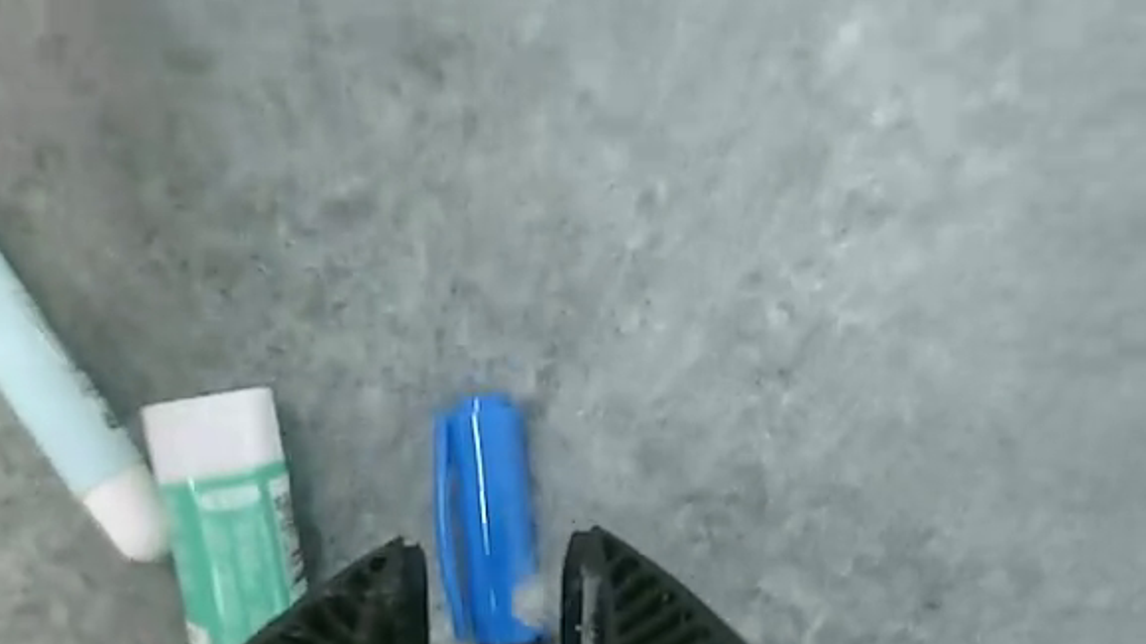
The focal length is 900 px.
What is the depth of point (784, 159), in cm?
14.8
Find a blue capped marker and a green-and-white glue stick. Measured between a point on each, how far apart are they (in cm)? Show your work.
Blue capped marker: pixel (482, 508), depth ≈ 14.1 cm
Green-and-white glue stick: pixel (230, 541), depth ≈ 13.6 cm
Gap in the image plane ≈ 3.8 cm
Depth gap = 14.1 − 13.6 = 0.5 cm
Straight-line distance = √(gap in the image plane² + depth gap²) = √(3.8² + 0.5²) = 3.8 cm
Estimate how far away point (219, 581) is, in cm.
13.6
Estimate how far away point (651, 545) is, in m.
0.15
